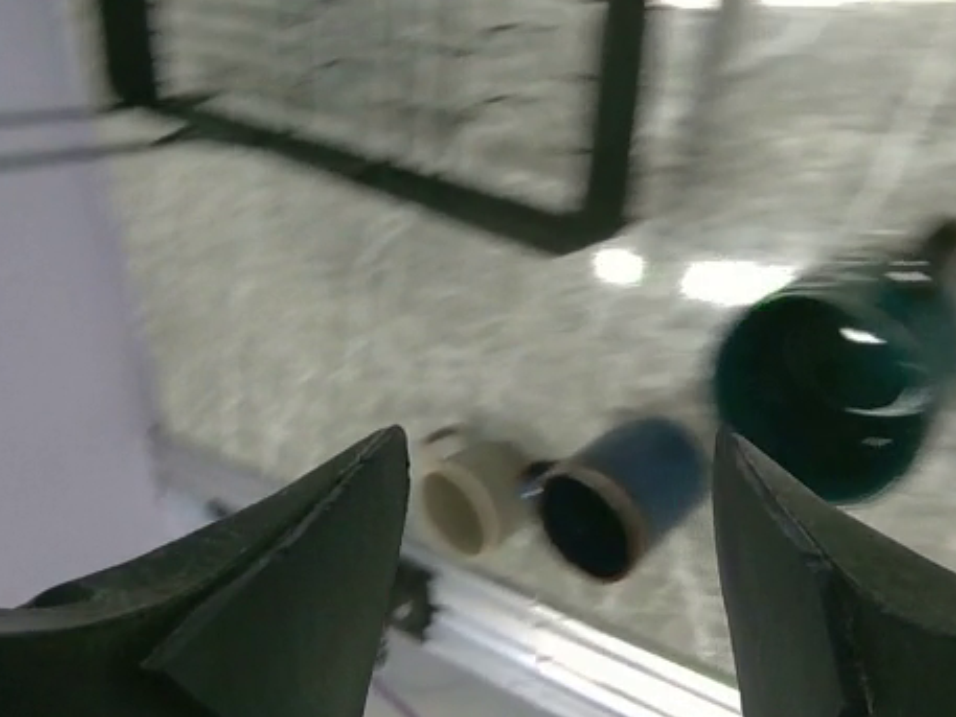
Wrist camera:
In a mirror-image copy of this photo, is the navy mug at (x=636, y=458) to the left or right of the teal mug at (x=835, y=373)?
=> right
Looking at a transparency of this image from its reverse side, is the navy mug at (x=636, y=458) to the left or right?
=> left
